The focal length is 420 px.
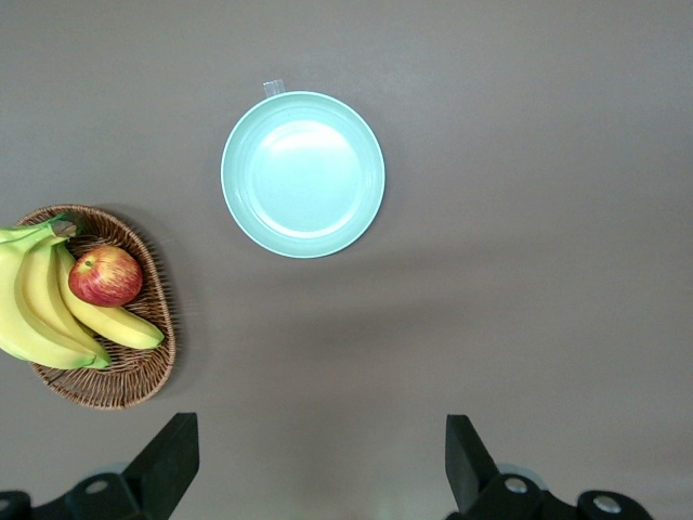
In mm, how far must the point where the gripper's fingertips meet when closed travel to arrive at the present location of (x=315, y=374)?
431

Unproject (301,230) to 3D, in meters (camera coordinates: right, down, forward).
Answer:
(-0.061, -0.044, 0.533)

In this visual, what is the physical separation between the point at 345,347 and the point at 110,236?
33.6 cm

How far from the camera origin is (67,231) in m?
0.470

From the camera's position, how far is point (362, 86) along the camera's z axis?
502mm

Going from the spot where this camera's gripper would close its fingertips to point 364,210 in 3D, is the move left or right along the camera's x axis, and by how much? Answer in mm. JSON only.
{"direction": "right", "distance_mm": 28}

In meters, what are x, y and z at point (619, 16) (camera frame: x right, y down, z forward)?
(0.311, -0.286, 0.480)

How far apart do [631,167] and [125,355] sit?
2.314ft

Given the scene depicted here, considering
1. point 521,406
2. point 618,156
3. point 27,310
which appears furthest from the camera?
point 521,406

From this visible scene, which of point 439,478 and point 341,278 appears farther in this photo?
point 439,478

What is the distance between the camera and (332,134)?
20.05 inches

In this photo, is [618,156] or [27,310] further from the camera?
[618,156]

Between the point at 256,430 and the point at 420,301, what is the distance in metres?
0.302

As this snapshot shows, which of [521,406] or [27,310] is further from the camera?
[521,406]

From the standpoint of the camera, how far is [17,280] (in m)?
0.455

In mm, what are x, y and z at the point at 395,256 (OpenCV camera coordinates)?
(59, -11, 546)

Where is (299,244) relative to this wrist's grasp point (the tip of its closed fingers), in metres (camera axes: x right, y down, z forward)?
(-0.053, -0.088, 0.366)

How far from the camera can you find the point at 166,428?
13.6cm

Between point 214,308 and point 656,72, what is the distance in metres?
0.619

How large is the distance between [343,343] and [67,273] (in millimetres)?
357

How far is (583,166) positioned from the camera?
0.517 metres

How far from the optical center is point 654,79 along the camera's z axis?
494mm

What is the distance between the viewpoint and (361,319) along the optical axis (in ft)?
1.853

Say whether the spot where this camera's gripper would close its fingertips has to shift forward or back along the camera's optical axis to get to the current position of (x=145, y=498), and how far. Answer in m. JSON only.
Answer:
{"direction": "back", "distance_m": 0.052}

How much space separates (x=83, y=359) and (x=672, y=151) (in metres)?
0.759

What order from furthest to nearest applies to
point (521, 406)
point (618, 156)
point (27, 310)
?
point (521, 406) > point (618, 156) > point (27, 310)

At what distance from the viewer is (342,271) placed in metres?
0.551
